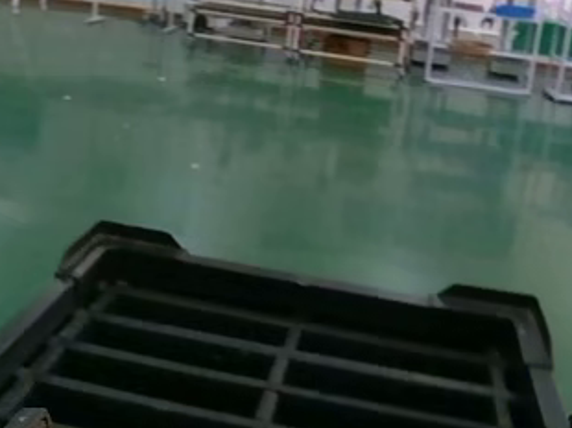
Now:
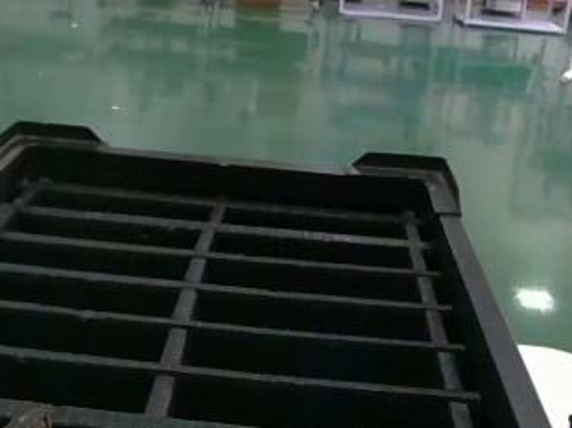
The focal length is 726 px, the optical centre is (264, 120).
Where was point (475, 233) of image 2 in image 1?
[557, 326]
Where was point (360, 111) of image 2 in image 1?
[441, 185]
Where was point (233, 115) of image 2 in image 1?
[311, 180]
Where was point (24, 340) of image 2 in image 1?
out of view
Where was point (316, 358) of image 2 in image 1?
out of view
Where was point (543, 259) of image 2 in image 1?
out of view
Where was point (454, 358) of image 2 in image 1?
out of view
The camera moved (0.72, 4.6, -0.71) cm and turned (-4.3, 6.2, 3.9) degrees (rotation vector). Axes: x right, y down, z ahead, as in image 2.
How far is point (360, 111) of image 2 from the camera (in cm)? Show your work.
Same point in image 1: (441, 185)
Lens distortion: small
Without the rotation = (441, 185) rotated by (4.3, -6.2, -3.9) degrees = (361, 120)
Parallax in y = 120 − 111 = 9 px, too small to triangulate
Estimated depth ≈ 389.1 cm
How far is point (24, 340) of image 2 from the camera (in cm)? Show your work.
Same point in image 1: out of view, so can't triangulate
Estimated depth ≈ 38.9 cm
